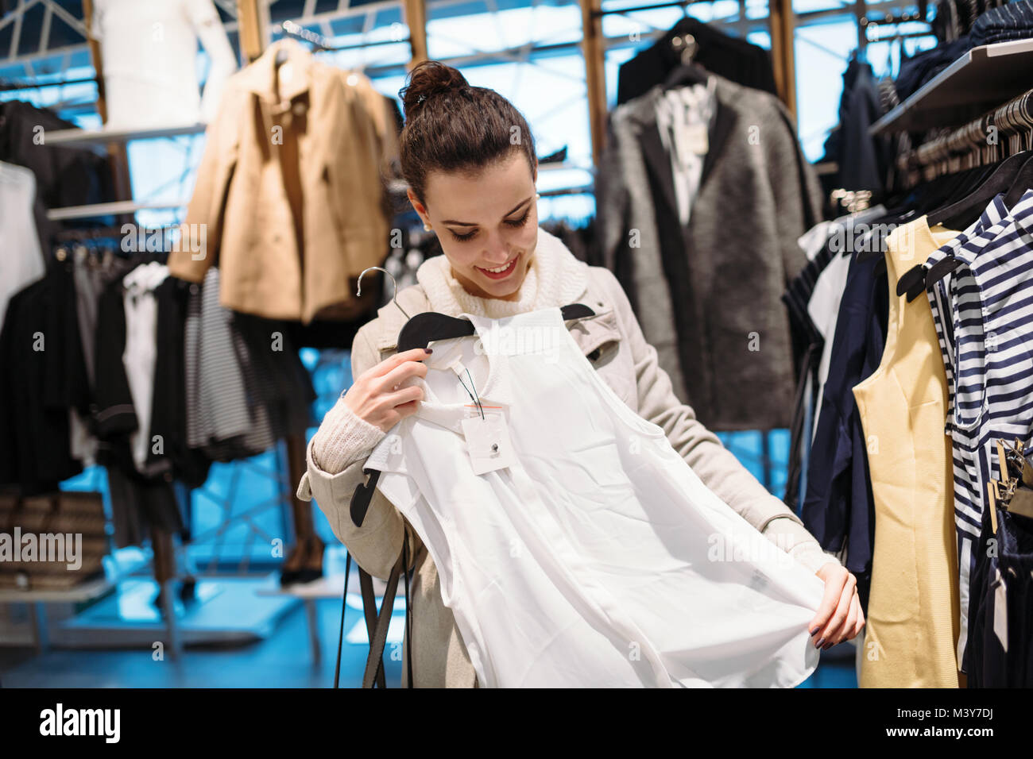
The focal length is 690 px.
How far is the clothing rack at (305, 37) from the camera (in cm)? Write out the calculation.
Edges: (281, 23), (336, 49)
Physical size ~ 20.6 cm
Apparent size = sqrt((336 - 281)**2 + (49 - 23)**2) = 61 px
Distance = focal length * physical size / apparent size = 690 * 20.6 / 61 = 233.0 cm
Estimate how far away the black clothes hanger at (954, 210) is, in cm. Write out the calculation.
Edges: (1014, 155), (897, 295)
Physical size ~ 36.9 cm
Apparent size = sqrt((1014 - 897)**2 + (295 - 155)**2) = 182 px
Distance = focal length * physical size / apparent size = 690 * 36.9 / 182 = 139.9 cm
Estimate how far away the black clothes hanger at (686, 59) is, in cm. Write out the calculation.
Edges: (675, 26), (675, 87)
Physical size ~ 18.5 cm
Apparent size = 87 - 26 = 61 px
Distance = focal length * physical size / apparent size = 690 * 18.5 / 61 = 209.3 cm
